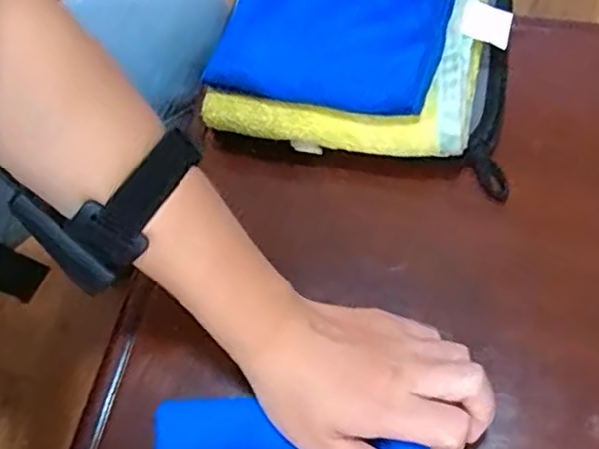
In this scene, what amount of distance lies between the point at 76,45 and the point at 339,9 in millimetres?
211

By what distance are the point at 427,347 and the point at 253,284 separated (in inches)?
3.85

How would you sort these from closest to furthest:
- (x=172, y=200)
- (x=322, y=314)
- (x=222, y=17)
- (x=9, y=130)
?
1. (x=9, y=130)
2. (x=172, y=200)
3. (x=322, y=314)
4. (x=222, y=17)

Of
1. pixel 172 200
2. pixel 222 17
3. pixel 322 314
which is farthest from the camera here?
pixel 222 17

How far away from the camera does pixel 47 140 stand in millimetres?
294

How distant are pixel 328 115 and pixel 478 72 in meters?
0.109

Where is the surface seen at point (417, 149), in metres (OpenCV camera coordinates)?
(0.074, -0.048, 0.424)

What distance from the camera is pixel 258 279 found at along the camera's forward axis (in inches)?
13.64

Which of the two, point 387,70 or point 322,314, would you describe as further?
point 387,70

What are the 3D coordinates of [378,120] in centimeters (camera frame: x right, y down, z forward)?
(5.0, -6.6, 42.2)

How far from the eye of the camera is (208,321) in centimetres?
34.2

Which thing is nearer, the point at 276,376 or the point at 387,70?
the point at 276,376

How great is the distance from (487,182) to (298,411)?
0.676ft

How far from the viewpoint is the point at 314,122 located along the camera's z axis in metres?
0.433

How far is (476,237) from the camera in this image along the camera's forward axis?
438mm

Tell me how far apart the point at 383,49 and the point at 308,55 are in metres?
0.049

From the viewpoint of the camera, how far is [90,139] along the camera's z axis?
301 mm

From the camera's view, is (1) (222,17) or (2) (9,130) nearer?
(2) (9,130)

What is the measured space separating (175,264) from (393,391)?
0.125 m

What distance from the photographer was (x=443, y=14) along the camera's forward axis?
1.453 feet

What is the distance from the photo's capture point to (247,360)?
342 millimetres

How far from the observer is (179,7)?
1.853ft

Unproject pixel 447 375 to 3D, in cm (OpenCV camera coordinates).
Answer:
(7.3, 7.5, 33.3)
